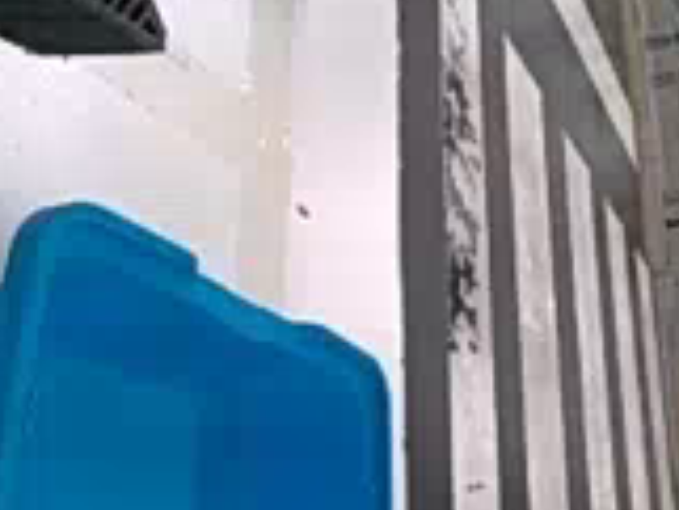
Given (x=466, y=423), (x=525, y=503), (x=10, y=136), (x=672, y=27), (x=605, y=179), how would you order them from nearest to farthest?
1. (x=10, y=136)
2. (x=466, y=423)
3. (x=525, y=503)
4. (x=605, y=179)
5. (x=672, y=27)

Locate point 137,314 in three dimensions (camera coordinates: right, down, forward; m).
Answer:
(-0.075, 0.023, 0.366)

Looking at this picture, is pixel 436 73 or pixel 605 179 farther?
pixel 605 179

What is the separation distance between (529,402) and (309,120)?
298.6cm

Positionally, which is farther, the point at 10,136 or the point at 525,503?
the point at 525,503

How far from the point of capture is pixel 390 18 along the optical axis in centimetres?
77.4

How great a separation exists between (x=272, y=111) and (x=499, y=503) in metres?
2.63

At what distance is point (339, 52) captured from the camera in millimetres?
676

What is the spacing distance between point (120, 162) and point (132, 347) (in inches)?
3.87

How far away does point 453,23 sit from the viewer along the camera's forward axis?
3355 mm

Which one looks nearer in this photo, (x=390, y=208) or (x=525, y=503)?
(x=390, y=208)

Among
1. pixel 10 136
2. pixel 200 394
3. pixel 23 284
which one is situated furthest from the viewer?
pixel 200 394

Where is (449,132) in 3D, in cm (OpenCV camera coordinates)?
(38.1, -41.7, 313.1)

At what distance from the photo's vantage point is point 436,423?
263.4cm

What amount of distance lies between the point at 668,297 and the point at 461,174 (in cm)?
437.5

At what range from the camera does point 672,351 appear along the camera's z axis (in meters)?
6.90

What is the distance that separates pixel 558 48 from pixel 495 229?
6.253 ft

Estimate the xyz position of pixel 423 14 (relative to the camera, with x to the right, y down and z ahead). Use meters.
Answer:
(0.290, -0.804, 3.088)

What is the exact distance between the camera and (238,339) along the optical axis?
400 millimetres

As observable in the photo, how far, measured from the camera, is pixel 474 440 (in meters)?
2.89

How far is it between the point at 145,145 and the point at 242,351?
120mm

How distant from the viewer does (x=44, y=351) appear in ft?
1.26

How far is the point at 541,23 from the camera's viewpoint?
4.64 meters
